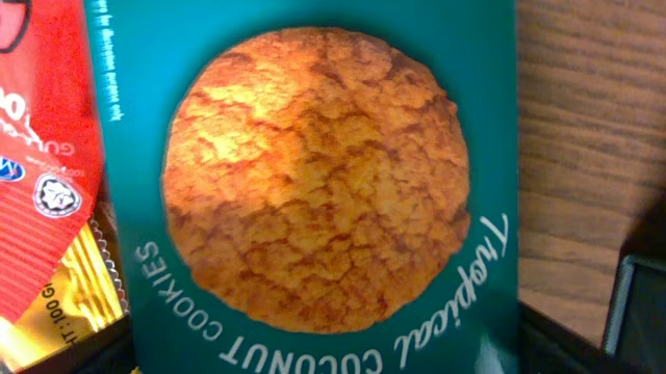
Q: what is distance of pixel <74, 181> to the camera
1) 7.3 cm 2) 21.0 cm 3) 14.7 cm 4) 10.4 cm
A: 1)
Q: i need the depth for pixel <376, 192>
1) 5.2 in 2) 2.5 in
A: 2)
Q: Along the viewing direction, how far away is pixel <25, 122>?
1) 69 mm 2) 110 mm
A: 1)
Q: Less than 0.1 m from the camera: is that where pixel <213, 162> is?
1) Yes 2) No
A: 1)
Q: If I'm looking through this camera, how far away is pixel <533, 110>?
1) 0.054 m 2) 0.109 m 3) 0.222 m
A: 2)
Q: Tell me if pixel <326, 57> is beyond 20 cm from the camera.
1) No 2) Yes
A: 1)
